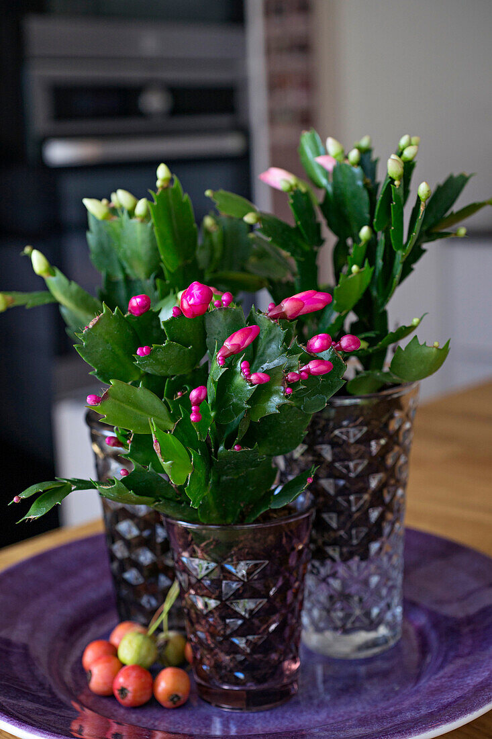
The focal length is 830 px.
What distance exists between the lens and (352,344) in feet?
1.44

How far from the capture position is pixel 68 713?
0.52 metres

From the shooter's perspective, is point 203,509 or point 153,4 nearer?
point 203,509

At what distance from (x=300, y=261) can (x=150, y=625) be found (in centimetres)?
30

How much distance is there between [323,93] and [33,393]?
1.38 meters

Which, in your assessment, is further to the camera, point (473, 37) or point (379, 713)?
point (473, 37)

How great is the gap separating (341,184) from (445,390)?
2.71m

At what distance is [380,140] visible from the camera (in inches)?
113

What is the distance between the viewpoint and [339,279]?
0.57 m

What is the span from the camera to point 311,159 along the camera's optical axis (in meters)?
0.60

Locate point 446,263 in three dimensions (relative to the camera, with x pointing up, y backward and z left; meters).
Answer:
(0.39, -3.06, -0.74)

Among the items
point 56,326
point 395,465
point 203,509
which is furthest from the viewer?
point 56,326

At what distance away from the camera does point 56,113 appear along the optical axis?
6.64ft

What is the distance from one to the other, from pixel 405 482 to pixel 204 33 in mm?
1983

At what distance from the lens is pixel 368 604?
1.99 feet

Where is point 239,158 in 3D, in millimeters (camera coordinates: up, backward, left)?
(626, -2471, 20)

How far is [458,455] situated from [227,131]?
64.0 inches

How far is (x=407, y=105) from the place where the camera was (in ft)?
9.66

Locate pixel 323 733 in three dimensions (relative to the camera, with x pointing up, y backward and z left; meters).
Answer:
(-0.21, -0.49, -0.05)

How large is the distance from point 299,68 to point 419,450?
1896 millimetres

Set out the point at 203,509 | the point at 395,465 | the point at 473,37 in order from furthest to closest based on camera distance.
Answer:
the point at 473,37 > the point at 395,465 > the point at 203,509

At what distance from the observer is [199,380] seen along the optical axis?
50cm

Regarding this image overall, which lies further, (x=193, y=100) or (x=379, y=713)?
(x=193, y=100)
